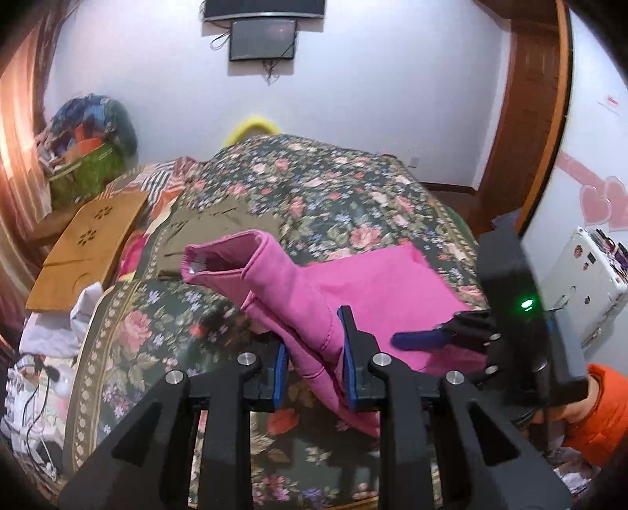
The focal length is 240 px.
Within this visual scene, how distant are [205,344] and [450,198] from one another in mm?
2304

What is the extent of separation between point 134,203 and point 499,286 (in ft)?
2.902

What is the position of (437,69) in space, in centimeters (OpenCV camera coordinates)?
(94.6, -142.3, 127.1)

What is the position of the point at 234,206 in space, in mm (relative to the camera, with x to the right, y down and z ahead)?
(-163, -96, 463)

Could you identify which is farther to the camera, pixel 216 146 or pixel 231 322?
pixel 216 146

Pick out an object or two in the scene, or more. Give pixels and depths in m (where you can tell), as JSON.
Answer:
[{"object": "floral bedspread", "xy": [322, 196], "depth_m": 0.494}, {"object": "wooden board", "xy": [86, 243]}]

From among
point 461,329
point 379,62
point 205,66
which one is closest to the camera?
point 461,329

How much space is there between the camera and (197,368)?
23.4 centimetres

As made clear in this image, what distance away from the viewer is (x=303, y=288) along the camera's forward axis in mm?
96

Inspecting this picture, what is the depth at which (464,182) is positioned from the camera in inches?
81.58

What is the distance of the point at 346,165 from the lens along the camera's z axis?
0.673 metres

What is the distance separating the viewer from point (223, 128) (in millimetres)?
1358

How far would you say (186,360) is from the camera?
23.0 centimetres

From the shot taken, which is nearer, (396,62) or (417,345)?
(417,345)

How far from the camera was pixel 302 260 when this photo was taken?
0.384m

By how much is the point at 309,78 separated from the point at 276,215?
1.291m

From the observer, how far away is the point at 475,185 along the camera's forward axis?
205.1 cm

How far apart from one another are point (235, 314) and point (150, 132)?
1631 millimetres
